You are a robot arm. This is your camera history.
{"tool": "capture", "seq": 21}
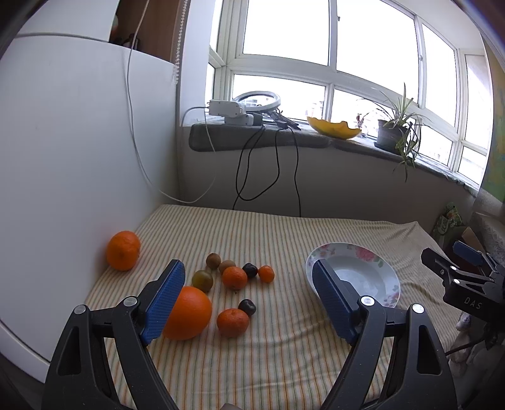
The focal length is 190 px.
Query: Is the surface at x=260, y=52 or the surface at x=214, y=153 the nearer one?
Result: It looks like the surface at x=214, y=153 is nearer.
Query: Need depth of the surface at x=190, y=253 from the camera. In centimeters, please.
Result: Roughly 34.1 cm.
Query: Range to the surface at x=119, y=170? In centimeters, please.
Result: It's roughly 30.6 cm from the lens.
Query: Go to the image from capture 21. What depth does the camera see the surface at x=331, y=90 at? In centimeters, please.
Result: The camera is 105.8 cm from the surface at x=331, y=90.
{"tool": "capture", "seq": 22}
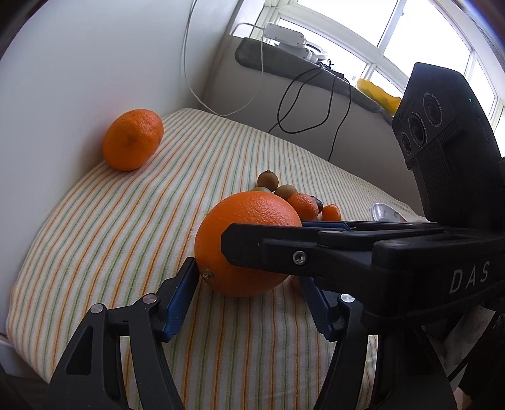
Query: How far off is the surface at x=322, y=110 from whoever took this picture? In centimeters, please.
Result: Around 43.6 cm.
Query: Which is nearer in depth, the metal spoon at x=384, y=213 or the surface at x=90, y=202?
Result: It looks like the surface at x=90, y=202 is nearer.
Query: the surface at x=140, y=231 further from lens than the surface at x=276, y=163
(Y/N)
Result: N
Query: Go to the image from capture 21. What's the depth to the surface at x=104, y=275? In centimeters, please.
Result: It's about 25.6 cm away.
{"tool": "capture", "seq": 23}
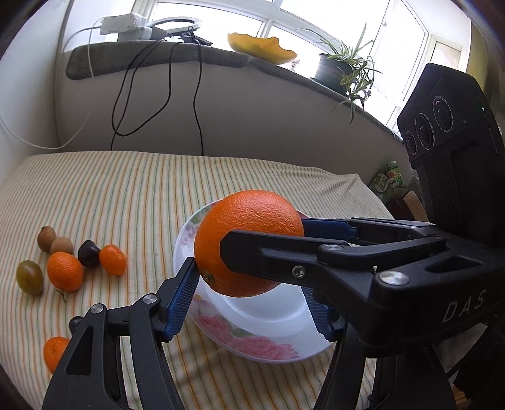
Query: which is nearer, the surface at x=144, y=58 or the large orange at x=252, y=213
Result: Pretty sure it's the large orange at x=252, y=213.
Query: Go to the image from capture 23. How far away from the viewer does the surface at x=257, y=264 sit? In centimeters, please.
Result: I'd say 7.4 cm.
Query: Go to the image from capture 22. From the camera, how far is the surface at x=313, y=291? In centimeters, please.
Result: 8.7 cm.
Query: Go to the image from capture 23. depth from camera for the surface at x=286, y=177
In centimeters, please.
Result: Somewhere near 35.3 cm.
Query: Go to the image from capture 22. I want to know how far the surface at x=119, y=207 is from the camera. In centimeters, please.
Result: About 14.4 cm.
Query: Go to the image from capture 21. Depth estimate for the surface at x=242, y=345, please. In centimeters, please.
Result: The camera is 19.6 cm from the surface at x=242, y=345.
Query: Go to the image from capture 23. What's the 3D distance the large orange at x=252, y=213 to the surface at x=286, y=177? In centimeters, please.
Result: Looks like 27.1 cm.
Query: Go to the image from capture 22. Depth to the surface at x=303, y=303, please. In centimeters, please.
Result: The surface at x=303, y=303 sits about 14.0 cm away.
